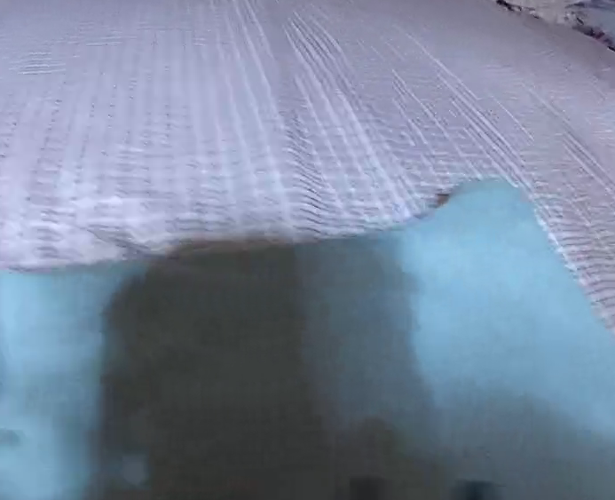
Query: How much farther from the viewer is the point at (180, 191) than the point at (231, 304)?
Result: 2.2 inches
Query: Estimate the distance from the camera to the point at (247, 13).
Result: 20.7 inches
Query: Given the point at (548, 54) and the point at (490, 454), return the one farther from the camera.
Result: The point at (548, 54)
